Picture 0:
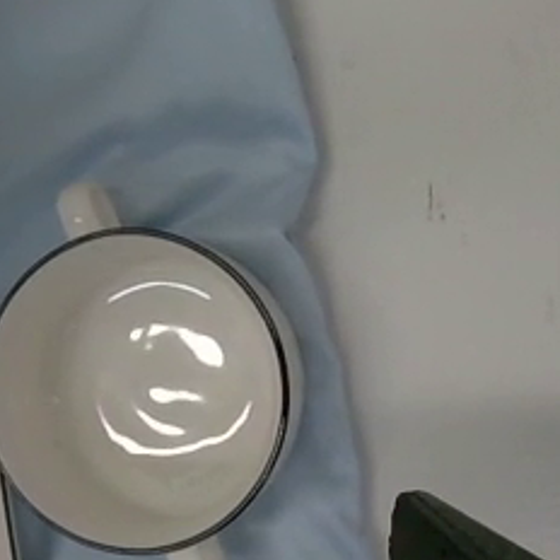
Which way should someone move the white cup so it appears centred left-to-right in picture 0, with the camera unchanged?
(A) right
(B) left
A
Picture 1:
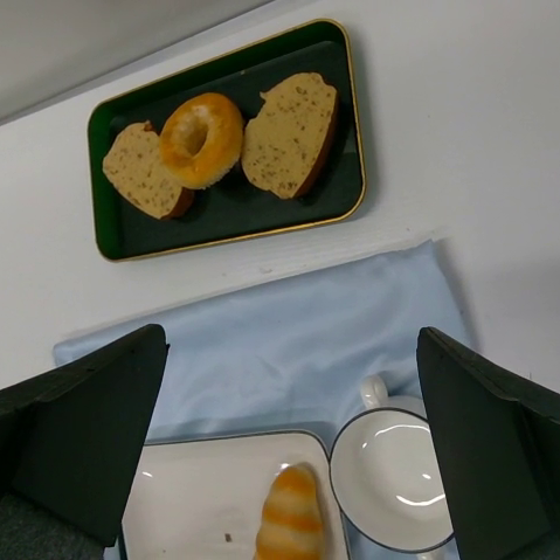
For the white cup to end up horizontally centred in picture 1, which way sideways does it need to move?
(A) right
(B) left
B
